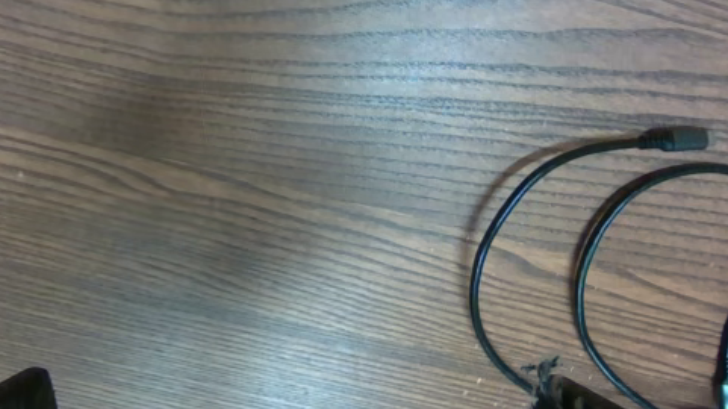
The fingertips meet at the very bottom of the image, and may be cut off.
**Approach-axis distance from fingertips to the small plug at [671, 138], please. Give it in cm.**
Around 16.9 cm to go.

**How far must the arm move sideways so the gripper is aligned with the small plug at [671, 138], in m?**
It's 0.188 m right.

